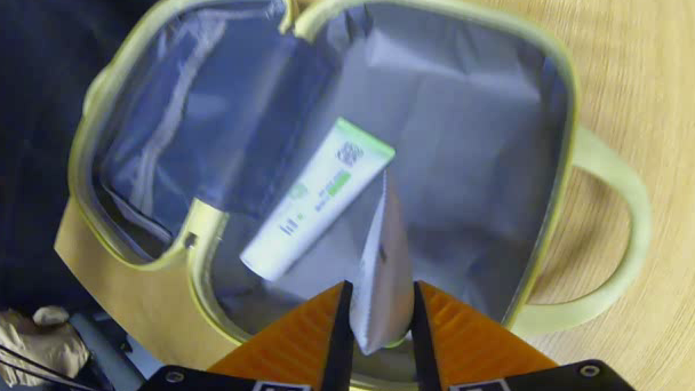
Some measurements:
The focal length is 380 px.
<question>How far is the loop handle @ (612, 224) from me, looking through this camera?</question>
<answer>roughly 24 centimetres</answer>
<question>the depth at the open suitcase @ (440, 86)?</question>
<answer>roughly 29 centimetres</answer>
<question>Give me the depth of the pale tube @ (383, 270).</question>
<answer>roughly 12 centimetres</answer>
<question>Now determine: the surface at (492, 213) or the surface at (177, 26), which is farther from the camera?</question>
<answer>the surface at (177, 26)</answer>
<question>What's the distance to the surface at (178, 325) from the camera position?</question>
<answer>roughly 38 centimetres</answer>
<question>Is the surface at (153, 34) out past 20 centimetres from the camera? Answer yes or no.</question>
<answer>yes</answer>
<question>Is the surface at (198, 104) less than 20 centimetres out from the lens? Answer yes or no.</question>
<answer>no</answer>
